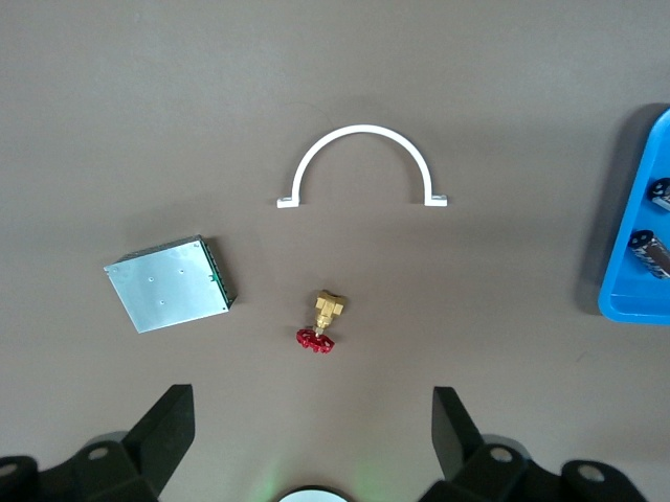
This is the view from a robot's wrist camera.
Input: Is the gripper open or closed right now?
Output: The gripper is open, with its two black fingers spread apart.
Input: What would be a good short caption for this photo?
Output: Assorted hardware parts on a grey surface
Input: What's the camera's distance to the capacitors @ [651, 251]? Answer in a sentence.
Output: Looking through the camera, the capacitors @ [651, 251] are about 0.474 metres away.
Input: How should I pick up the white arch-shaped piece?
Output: Gently, without squeezing or bending the arch
